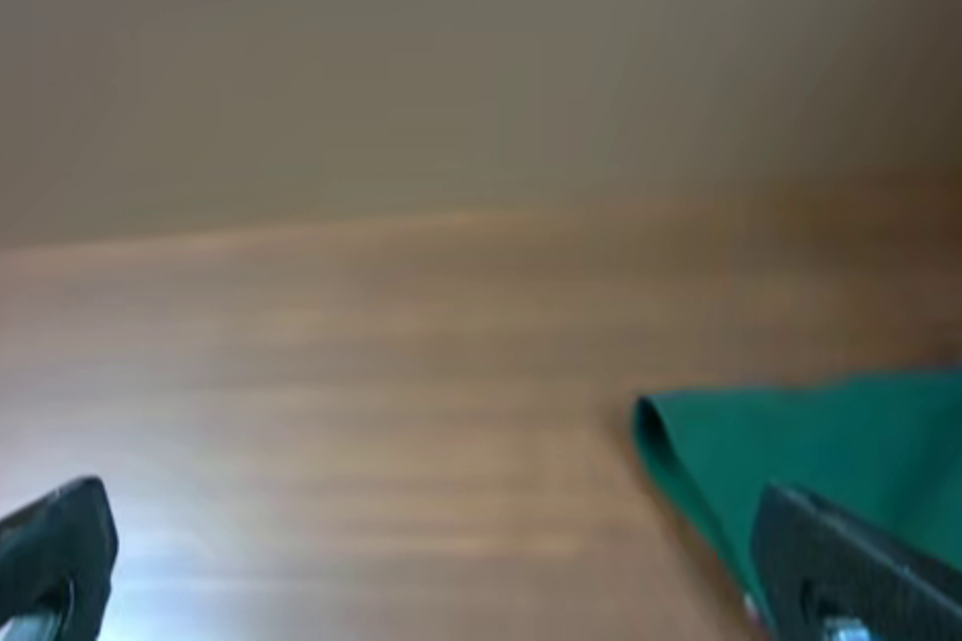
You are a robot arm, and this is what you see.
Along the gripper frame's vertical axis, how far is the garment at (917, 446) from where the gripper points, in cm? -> down 17.4cm
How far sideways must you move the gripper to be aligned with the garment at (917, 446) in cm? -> right 26.3cm
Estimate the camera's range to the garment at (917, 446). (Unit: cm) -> 37.2cm
